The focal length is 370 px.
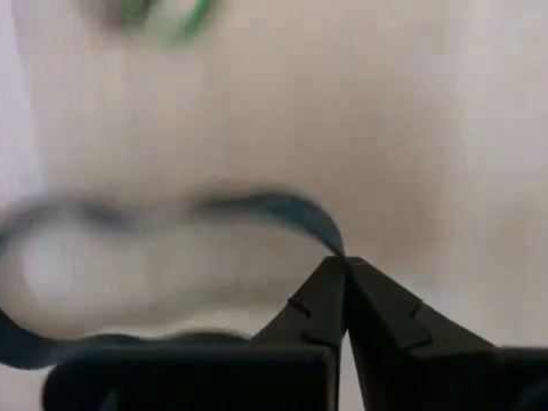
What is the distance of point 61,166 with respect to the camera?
0.433ft

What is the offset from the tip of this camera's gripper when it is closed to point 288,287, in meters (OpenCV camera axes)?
(-0.015, 0.008, 0.017)

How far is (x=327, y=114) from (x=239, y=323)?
7.7 centimetres

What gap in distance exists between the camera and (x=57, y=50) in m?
0.123

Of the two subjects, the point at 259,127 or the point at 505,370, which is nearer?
the point at 505,370

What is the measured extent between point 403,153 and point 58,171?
0.376 ft

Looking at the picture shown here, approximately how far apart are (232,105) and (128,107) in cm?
3.4

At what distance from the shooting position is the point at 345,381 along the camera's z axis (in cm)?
12.7

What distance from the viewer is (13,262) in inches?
5.71

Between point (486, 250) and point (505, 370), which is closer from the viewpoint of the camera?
point (505, 370)

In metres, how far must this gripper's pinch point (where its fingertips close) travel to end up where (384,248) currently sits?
0.018

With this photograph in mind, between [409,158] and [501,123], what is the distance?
0.027 metres

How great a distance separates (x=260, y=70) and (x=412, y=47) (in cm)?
4.4

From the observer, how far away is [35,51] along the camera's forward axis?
0.125 m

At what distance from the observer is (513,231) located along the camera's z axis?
106 mm

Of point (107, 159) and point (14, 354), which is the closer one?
point (107, 159)

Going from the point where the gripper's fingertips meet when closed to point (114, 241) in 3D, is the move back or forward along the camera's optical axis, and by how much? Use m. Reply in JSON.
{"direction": "forward", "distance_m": 0.026}

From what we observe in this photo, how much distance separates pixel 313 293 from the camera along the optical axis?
0.258 feet

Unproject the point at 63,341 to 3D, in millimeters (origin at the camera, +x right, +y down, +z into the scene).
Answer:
(-80, 52, 148)

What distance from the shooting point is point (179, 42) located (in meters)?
0.115

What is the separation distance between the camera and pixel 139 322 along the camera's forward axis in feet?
0.457

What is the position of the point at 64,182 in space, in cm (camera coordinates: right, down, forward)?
(-7.1, -0.8, 13.3)

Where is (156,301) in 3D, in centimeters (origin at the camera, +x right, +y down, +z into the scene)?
(-4.1, 3.4, 13.6)

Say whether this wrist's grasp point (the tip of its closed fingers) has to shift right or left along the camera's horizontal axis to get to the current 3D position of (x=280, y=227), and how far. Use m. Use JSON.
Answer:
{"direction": "left", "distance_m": 0.018}

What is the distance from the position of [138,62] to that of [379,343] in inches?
4.18

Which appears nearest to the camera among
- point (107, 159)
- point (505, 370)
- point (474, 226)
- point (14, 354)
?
point (505, 370)

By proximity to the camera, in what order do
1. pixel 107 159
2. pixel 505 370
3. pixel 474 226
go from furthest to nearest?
pixel 107 159
pixel 474 226
pixel 505 370
